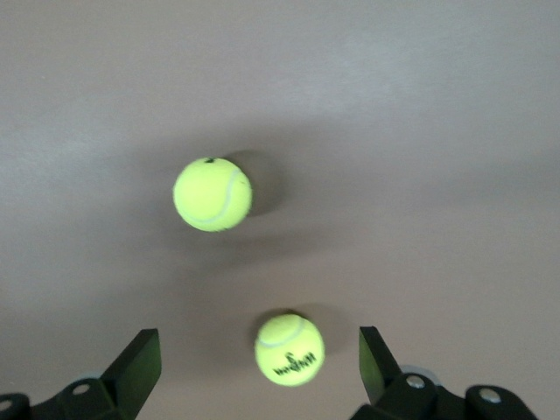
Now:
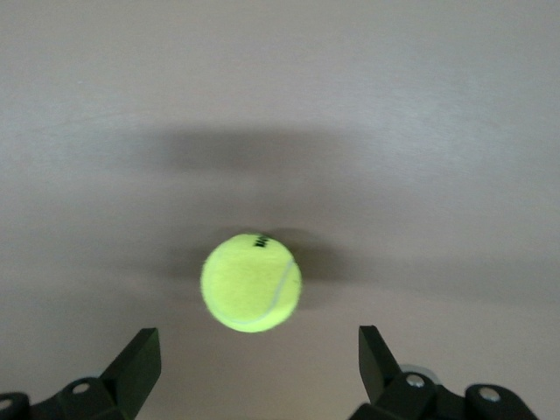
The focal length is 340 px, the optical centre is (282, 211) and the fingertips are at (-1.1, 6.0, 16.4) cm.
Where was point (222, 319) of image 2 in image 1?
[195, 224]
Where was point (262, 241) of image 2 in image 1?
[212, 159]
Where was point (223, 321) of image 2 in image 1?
[196, 226]
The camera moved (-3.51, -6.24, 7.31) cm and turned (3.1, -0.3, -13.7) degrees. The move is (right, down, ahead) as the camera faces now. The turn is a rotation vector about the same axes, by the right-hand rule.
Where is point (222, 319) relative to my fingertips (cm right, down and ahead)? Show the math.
In image 1: (195, 224)
Lens distortion: small
With the camera's turn undone = (195, 224) rotated by (-3.1, 0.3, 13.7) degrees = (194, 221)
Shift in y = 221 - 319 = -98 px
Pixels from centre = 221 - 211 = 10 px
Depth = (focal length × move down - pixels from centre × move ahead) / shift = (340 × (-6.24) - 10 × 7.31) / (-98) = (-2121.6 - 73.1) / (-98) = -2194.7 / (-98) = 22.4 cm
Right of the camera = (x - centre x) × depth / focal length = (222 - 282) × 22.4 / 340 = -4.0 cm
Down from the camera = (y - centre y) × depth / focal length = (319 - 211) × 22.4 / 340 = 7.1 cm
Offset = (right, down, depth) - fingertips = (-4.0, 7.1, 22.4) - (-1.1, 6.0, 16.4) = (-2.9, 1.1, 6.0) cm
Would closing now pinch that exact spot? no
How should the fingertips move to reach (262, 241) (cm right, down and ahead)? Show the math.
In image 1: (212, 159)
Lens distortion: small
With the camera's turn undone = (212, 159) rotated by (-3.1, 0.3, 13.7) degrees = (226, 163)
Shift in y = 163 - 241 = -78 px
Pixels from centre = 163 - 211 = -48 px
Depth = (focal length × move down - pixels from centre × move ahead) / shift = (340 × (-6.24) - (-48) × 7.31) / (-78) = (-2121.6 - (-350.88)) / (-78) = -1770.72 / (-78) = 22.7 cm
Right of the camera = (x - centre x) × depth / focal length = (262 - 282) × 22.7 / 340 = -1.3 cm
Down from the camera = (y - centre y) × depth / focal length = (241 - 211) × 22.7 / 340 = 2.0 cm
Offset = (right, down, depth) - fingertips = (-1.3, 2.0, 22.7) - (-1.1, 6.0, 16.4) = (-0.2, -4.0, 6.3) cm
Would closing now pinch that exact spot? no
